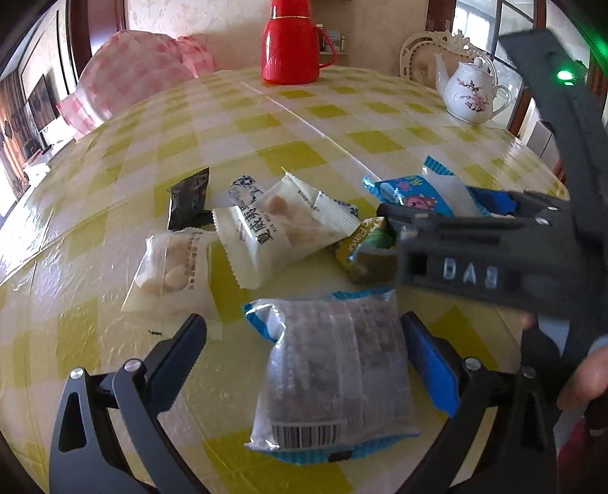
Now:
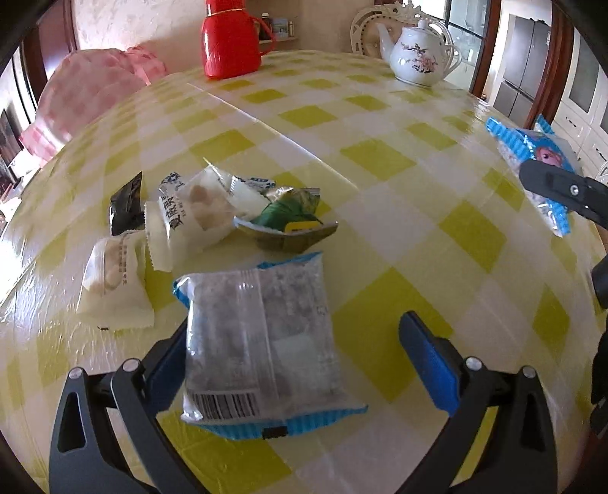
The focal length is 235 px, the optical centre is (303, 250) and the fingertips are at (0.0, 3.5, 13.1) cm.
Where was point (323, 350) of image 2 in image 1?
[402, 384]
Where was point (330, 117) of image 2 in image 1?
[395, 146]
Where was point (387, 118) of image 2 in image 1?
[446, 154]
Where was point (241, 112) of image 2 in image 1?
[307, 124]
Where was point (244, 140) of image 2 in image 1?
[315, 155]
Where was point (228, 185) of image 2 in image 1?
[312, 200]
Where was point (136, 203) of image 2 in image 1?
[202, 200]
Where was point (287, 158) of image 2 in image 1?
[360, 182]
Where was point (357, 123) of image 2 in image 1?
[420, 156]
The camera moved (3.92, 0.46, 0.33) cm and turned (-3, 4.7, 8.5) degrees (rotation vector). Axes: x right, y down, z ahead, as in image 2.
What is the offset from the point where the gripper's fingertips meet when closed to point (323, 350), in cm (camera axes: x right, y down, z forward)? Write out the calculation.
Match in image 1: (402, 384)
Lens distortion: too large to triangulate
Estimated depth: about 8.2 cm
Right of the camera: about 0.8 cm
Down from the camera: about 3.8 cm
From the fingertips = (right, down, depth) - fingertips = (0.8, 3.8, 8.2) - (0.0, 3.5, 13.1) = (0.8, 0.3, -4.9) cm
Would closing now pinch that exact spot? maybe
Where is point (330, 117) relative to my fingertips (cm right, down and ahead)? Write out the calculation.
Match in image 1: (395, 146)
Lens distortion: too large to triangulate
Estimated depth: about 24.5 cm
Right of the camera: about 3.2 cm
Down from the camera: about -15.6 cm
From the fingertips = (right, down, depth) - fingertips = (3.2, -15.6, 24.5) - (0.0, 3.5, 13.1) = (3.2, -19.1, 11.4) cm
Would closing now pinch that exact spot? no
